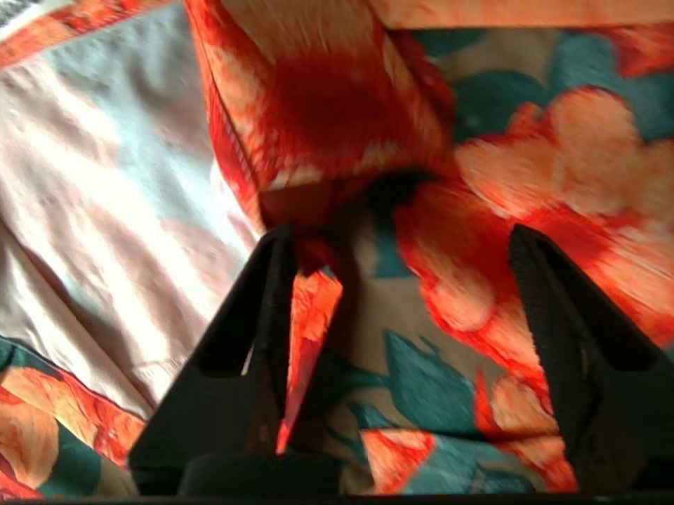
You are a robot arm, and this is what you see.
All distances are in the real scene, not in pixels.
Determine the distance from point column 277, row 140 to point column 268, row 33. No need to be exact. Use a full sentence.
The direct distance between point column 277, row 140 and point column 268, row 33 works out to 30 millimetres.
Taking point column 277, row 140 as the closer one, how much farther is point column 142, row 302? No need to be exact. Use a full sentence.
Along the optical axis, point column 142, row 302 is offset behind point column 277, row 140 by 75 millimetres.
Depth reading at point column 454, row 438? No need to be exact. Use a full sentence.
Measured from the camera, point column 454, row 438 is 180 millimetres away.
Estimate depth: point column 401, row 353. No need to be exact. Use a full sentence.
The distance from the camera to point column 401, row 353 comes out to 178 millimetres.
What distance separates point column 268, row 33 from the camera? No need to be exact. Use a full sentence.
Point column 268, row 33 is at a depth of 130 millimetres.
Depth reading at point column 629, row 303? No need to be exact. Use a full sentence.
The picture puts point column 629, row 303 at a depth of 147 millimetres.
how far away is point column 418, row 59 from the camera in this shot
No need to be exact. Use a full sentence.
The scene depth at point column 418, row 59 is 141 millimetres.
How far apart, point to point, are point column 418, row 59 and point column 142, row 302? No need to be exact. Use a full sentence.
The direct distance between point column 418, row 59 and point column 142, row 302 works out to 155 millimetres.
